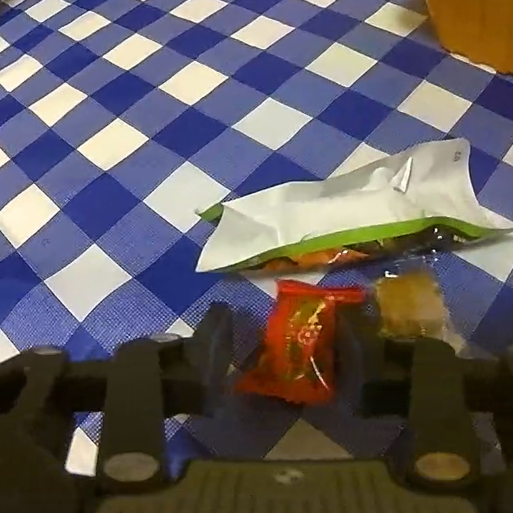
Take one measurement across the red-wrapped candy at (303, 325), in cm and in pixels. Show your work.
True size ~ 3.5 cm
Endpoints: (281, 400), (316, 285)
Size in pixels = sqrt((316 - 281)**2 + (400 - 285)**2) = 120 px
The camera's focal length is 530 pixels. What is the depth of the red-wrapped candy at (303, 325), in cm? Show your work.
Distance = focal length * true size / size in pixels = 530 * 3.5 / 120 = 15.5 cm
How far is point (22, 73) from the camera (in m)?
0.29
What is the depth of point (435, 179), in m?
0.20
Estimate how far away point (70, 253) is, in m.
0.20
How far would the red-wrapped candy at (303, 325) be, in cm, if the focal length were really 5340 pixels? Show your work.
Distance = focal length * true size / size in pixels = 5340 * 3.5 / 120 = 155.8 cm
